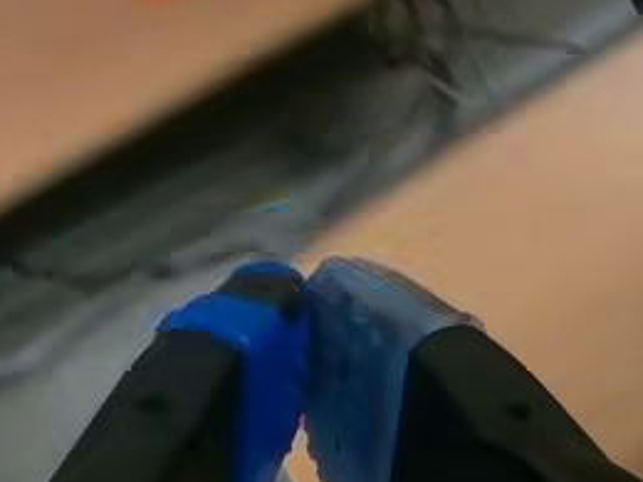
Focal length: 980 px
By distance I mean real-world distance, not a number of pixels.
The direct distance between the point at (411, 416) and the point at (607, 107) works out to 12.6 inches.
The point at (577, 206) sits 15.8 inches from the camera.
Between the point at (18, 470) and the point at (179, 443), the one lying at greater depth is the point at (18, 470).
